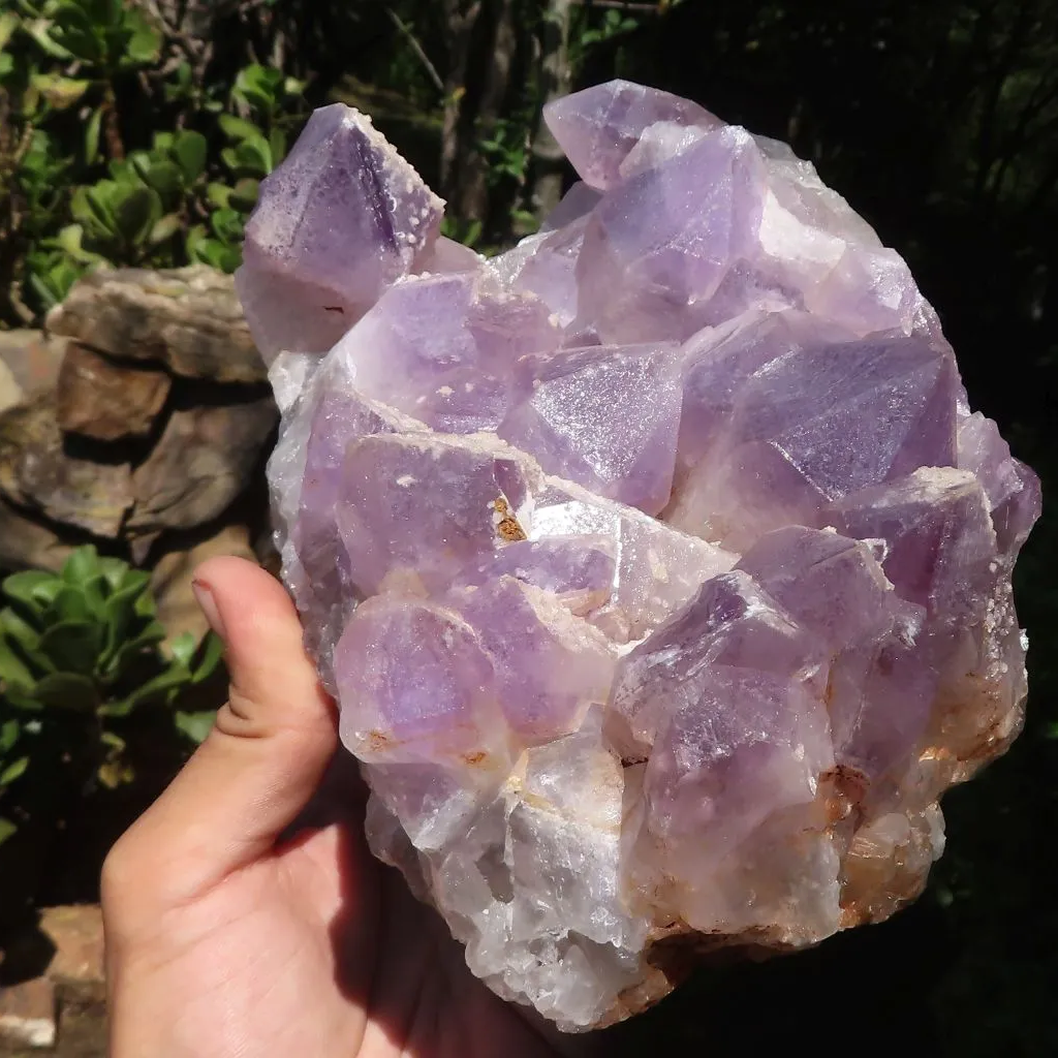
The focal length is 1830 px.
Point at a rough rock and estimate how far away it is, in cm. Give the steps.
Pixel: (164, 321)
Edge pixels: (65, 300), (254, 344)
Size in the image = √((254 - 65)² + (344 - 300)²) = 194 px
Real size ≈ 20.6 cm
Distance = focal length × real size / size in the image = 1830 × 20.6 / 194 = 194.3 cm
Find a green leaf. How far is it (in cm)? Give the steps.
Pixel: (149, 691)
Edge pixels: (102, 715), (190, 673)
Size in the image = √((190 - 102)² + (715 - 673)²) = 98 px
Real size ≈ 9.3 cm
Distance = focal length × real size / size in the image = 1830 × 9.3 / 98 = 173.7 cm
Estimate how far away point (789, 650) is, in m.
1.062
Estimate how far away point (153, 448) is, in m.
1.970
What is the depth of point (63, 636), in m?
1.685
